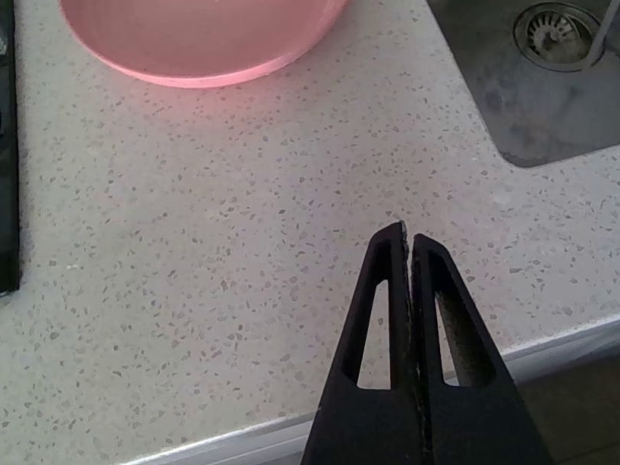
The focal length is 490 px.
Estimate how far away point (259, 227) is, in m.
0.285
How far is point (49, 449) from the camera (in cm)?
24.3
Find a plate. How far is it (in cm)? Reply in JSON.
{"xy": [204, 25], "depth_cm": 34.1}
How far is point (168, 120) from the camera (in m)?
0.311
